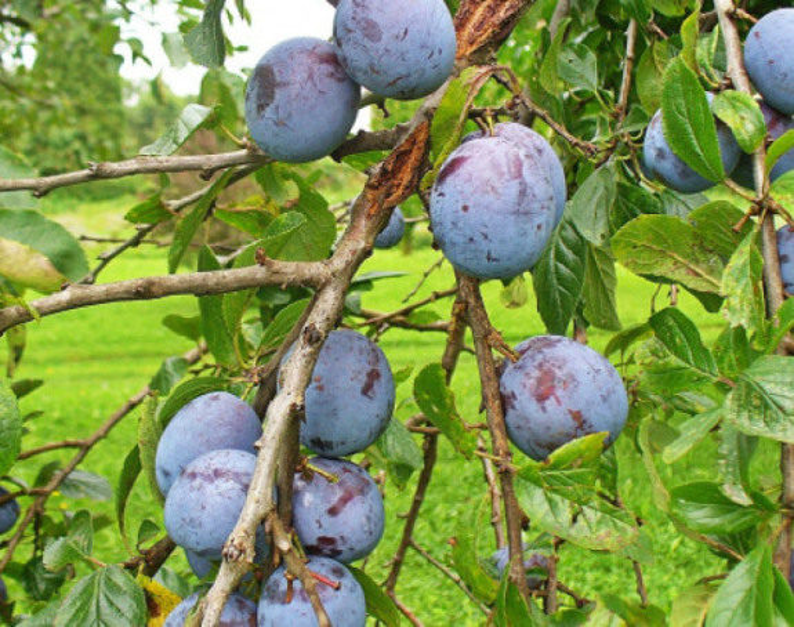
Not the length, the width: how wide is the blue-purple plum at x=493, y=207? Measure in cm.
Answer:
about 4.2 cm
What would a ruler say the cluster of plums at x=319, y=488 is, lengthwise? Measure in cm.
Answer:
about 12.0 cm
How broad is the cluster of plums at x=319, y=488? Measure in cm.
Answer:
about 8.3 cm
